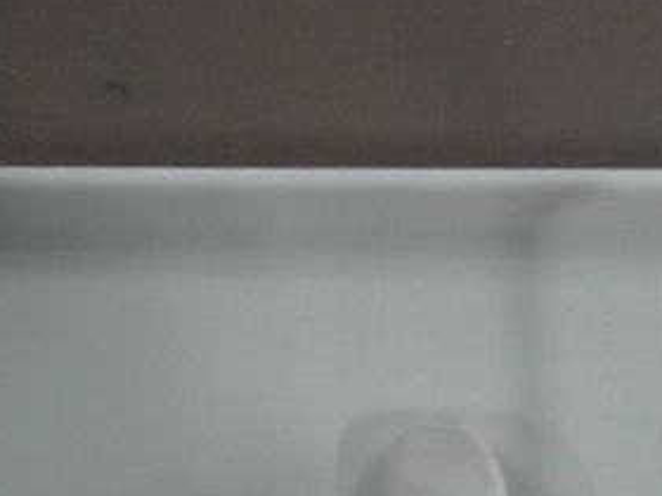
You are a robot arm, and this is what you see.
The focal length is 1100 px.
Operator: What depth would a depth sensor at the camera report for point (469, 5)? Use millimetres.
Robot: 173 mm.
Operator: camera to point (459, 381) distance pls
Use millimetres.
Robot: 165 mm.
Operator: Need depth of point (119, 461) from the camera. Use millimetres.
Robot: 166 mm.
